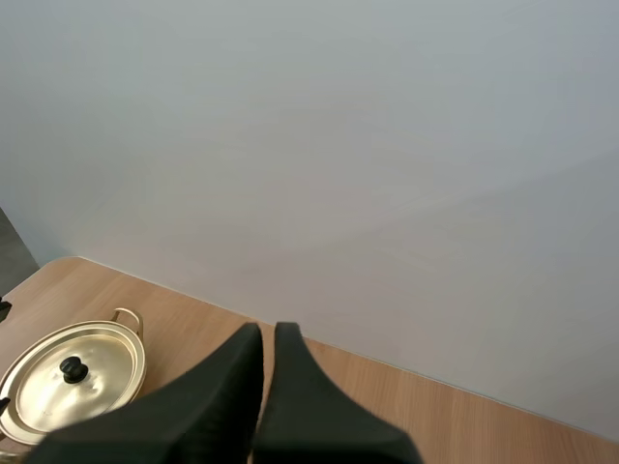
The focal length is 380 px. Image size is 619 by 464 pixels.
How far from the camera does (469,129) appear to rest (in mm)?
341

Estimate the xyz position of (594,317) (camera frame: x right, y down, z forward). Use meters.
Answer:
(0.319, 0.092, 0.419)

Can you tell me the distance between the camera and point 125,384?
0.479m

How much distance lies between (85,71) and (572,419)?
0.801 metres

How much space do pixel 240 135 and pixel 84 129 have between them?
24.1cm

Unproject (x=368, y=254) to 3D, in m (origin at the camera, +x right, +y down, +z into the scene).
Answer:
(0.072, 0.024, 0.476)

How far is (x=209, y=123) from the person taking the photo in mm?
431

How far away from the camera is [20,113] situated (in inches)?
20.73

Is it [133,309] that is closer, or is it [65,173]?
[65,173]

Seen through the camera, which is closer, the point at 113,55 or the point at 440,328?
the point at 113,55

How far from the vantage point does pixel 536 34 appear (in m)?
0.283

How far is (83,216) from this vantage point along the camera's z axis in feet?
2.112

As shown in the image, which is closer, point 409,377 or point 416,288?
point 416,288

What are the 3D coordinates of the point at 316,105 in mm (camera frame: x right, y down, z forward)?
(5, -131, 376)

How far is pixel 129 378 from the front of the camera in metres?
0.485

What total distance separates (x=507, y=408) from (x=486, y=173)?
399mm

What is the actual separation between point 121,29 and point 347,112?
0.257m

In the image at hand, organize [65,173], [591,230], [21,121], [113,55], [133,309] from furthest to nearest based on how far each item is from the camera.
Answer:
[133,309]
[65,173]
[21,121]
[113,55]
[591,230]

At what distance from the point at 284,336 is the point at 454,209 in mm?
338

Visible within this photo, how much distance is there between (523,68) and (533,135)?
0.197 ft

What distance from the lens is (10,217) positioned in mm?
735

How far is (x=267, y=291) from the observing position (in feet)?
1.962

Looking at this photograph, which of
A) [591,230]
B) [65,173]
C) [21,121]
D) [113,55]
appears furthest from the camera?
[65,173]
